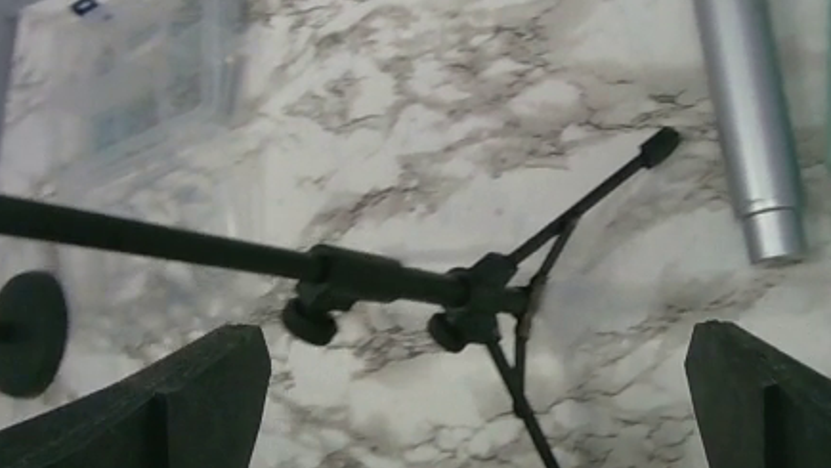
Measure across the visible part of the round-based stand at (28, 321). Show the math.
Physical span ≈ 10.4 cm
Edges: (19, 396), (35, 272)
Span in the image = √((35 - 19)² + (396 - 272)²) = 125 px
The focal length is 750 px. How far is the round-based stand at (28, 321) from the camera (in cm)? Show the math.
Depth = focal length × physical span / span in the image = 750 × 10.4 / 125 = 62.4 cm
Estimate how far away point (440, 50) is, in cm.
45.9
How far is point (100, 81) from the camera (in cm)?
64.5
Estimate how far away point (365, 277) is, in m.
0.28
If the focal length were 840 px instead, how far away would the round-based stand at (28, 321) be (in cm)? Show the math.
Depth = focal length × physical span / span in the image = 840 × 10.4 / 125 = 69.9 cm
